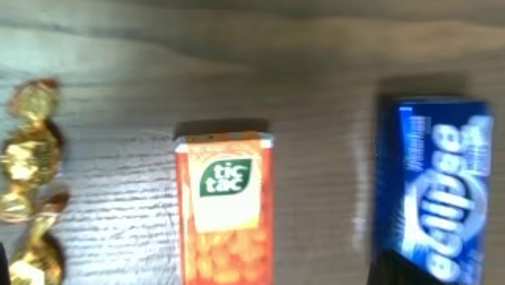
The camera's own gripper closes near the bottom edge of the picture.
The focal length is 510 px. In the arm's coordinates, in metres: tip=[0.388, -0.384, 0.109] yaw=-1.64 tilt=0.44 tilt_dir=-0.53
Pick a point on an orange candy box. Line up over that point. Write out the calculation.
Orange candy box: pixel (225, 225)
Going straight down, the gripper lands at: (139, 157)
Error right in the image ≈ 0.033 m
Error up in the image ≈ -0.024 m
Image right, in the arm's axes = (cos(yaw), sin(yaw)) = (cos(-1.64), sin(-1.64)) = (-0.069, -0.998)
Image up, in the arm's axes = (-sin(yaw), cos(yaw)) = (0.998, -0.069)
Move = error right × image right + error up × image up = 0.033 × (-0.069, -0.998) + (-0.024) × (0.998, -0.069) = (-0.026, -0.031) m
New position = tip + move = (0.388, -0.384) + (-0.026, -0.031) = (0.362, -0.415) m
Distance to move = √((-0.026)² + (-0.031)²) = 0.040 m
Lined up already (within 0.02 m)? 0.040 ≥ 0.02, so no
